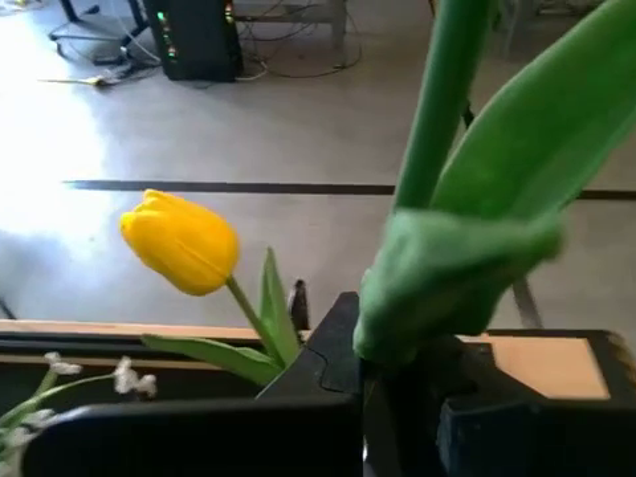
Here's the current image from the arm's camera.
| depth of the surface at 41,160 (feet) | 7.6 |
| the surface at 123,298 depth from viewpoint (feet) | 5.4 |
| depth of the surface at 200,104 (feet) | 8.8 |
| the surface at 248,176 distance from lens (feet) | 7.0 |
